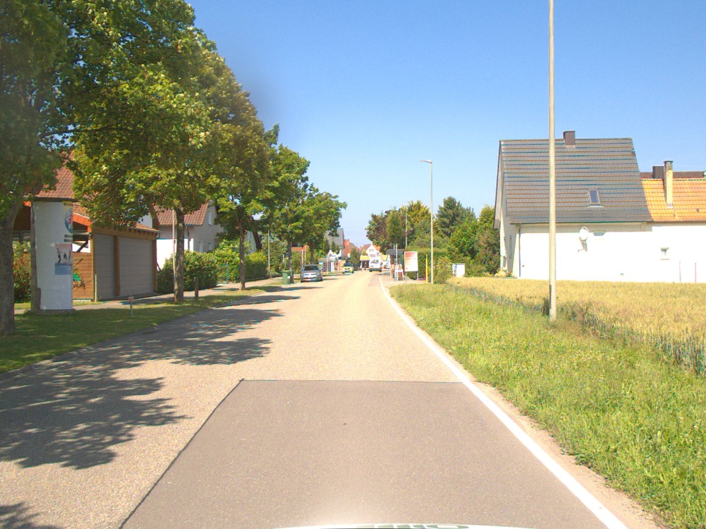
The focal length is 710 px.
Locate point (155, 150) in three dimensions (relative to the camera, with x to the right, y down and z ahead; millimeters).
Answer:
(-4883, -2697, 17724)

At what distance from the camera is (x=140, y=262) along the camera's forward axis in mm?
35279

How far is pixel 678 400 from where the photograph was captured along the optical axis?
6919mm

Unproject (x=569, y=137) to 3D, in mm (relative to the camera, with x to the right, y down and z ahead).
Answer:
(15575, -8713, 50761)

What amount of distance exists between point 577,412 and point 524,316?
11599mm

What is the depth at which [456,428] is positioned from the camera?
265 inches

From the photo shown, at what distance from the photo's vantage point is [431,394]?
8.35 meters

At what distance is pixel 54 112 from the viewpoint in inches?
604

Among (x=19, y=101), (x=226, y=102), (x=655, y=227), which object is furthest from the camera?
(x=655, y=227)

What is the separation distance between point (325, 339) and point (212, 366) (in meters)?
3.84

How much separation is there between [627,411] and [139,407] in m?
5.02

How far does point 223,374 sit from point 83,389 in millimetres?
1807

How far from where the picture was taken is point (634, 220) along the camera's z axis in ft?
154

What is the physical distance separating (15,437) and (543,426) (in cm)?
487

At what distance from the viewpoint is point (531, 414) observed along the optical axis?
282 inches

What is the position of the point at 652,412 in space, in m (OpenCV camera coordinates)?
(2.49, 1.18, 5.87)

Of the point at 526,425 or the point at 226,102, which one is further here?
the point at 226,102

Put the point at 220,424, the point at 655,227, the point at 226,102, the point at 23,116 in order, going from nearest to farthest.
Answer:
the point at 220,424, the point at 23,116, the point at 226,102, the point at 655,227

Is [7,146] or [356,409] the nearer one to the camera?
[356,409]

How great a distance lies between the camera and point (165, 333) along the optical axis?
1663cm

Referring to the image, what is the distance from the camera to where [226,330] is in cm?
1657

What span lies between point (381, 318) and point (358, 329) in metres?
3.51
